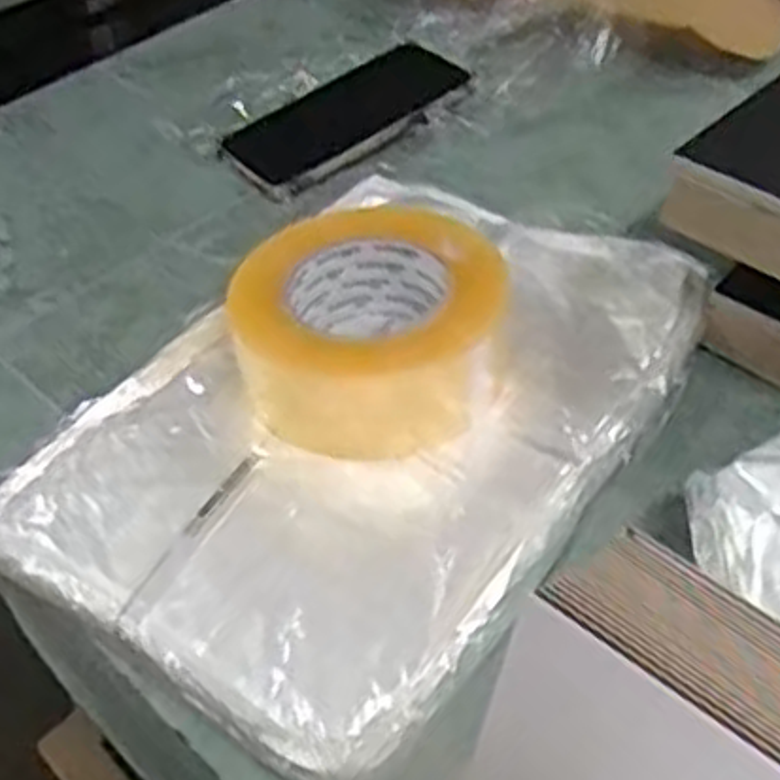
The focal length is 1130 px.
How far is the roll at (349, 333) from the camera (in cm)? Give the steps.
Opposite edges: (224, 310), (506, 310)
Real span ≈ 13.6 cm
Span in the image = 506 - 224 = 282 px
Distance = focal length * real span / span in the image = 1130 * 13.6 / 282 = 54.5 cm
